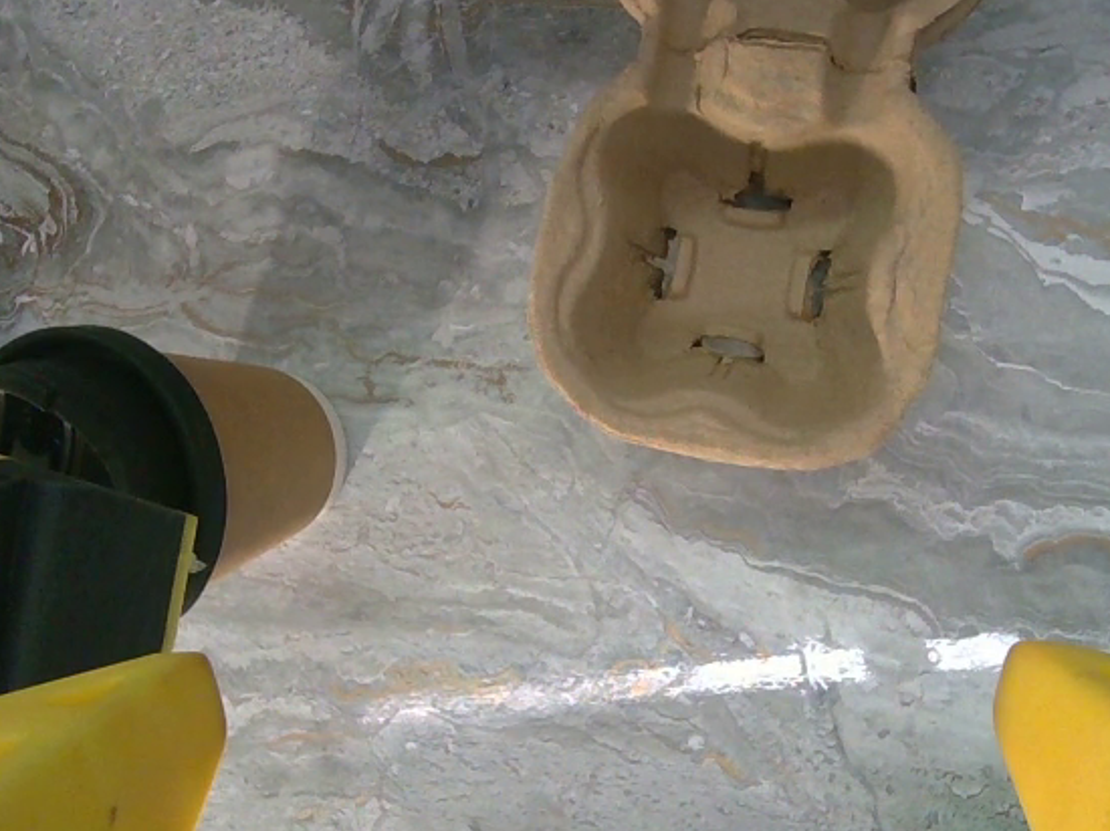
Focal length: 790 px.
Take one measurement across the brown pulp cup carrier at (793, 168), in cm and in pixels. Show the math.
Physical span ≈ 9.8 cm
Endpoints: (579, 128), (959, 200)
Span in the image = √((959 - 579)² + (200 - 128)²) = 387 px
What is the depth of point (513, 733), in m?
0.29
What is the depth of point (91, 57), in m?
0.31
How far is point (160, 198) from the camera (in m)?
0.31
